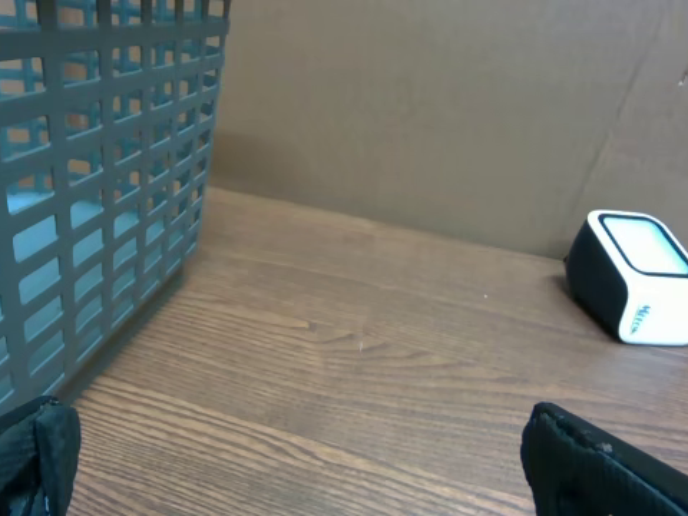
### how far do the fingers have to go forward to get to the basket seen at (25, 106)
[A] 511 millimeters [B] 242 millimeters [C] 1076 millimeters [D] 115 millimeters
D

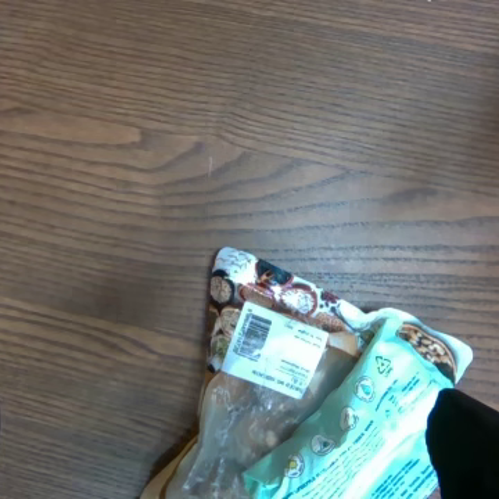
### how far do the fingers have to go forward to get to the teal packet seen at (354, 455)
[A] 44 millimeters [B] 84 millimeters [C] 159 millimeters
B

